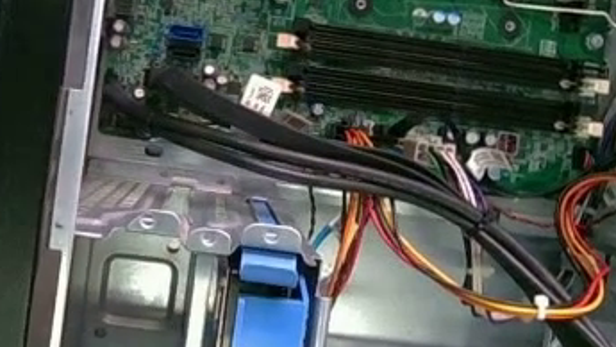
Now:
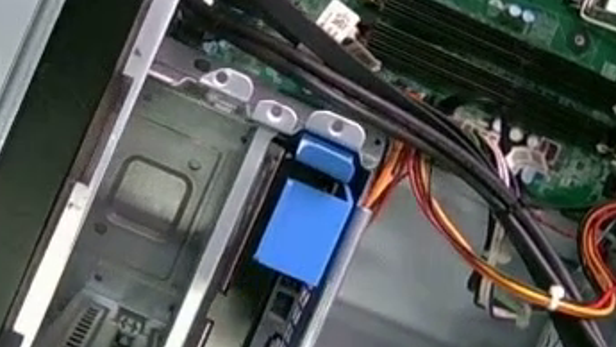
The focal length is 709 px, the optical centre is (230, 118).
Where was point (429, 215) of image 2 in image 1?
[401, 254]
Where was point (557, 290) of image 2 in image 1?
[542, 299]
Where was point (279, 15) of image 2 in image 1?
[203, 104]
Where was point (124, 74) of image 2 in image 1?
[51, 247]
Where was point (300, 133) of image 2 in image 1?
[239, 250]
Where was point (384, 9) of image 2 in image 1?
[312, 51]
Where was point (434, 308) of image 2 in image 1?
[441, 317]
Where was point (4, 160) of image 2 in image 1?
out of view
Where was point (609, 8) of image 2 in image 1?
out of view
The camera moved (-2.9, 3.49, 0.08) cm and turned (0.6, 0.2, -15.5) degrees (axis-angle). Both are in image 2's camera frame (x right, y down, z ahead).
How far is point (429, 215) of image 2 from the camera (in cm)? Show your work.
In image 1: (401, 254)
Lens distortion: small
With the camera's turn undone = (401, 254) rotated by (-0.6, -0.2, 15.5) degrees = (355, 302)
Shift in y = 302 − 215 = 87 px
Pixels from centre = 302 − 118 = 184 px
Depth = (focal length × move down − pixels from centre × move ahead) / shift = (709 × 3.49 − 184 × 0.08) / 87 = (2474.41 − 14.72) / 87 = 2459.69 / 87 = 28.3 cm
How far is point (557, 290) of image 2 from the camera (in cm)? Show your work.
In image 1: (542, 299)
Lens distortion: small
With the camera's turn undone = (542, 299) rotated by (-0.6, -0.2, 15.5) degrees = (479, 383)
Shift in y = 383 − 290 = 93 px
Pixels from centre = 383 − 118 = 265 px
Depth = (focal length × move down − pixels from centre × move ahead) / shift = (709 × 3.49 − 265 × 0.08) / 93 = (2474.41 − 21.2) / 93 = 2453.21 / 93 = 26.4 cm
